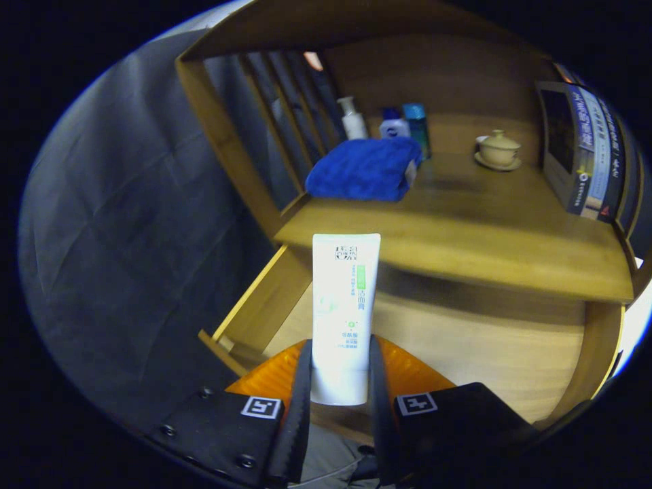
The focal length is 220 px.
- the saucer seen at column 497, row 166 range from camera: 33 centimeters.
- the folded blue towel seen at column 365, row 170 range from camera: 37 centimeters.
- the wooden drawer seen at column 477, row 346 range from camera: 26 centimeters.
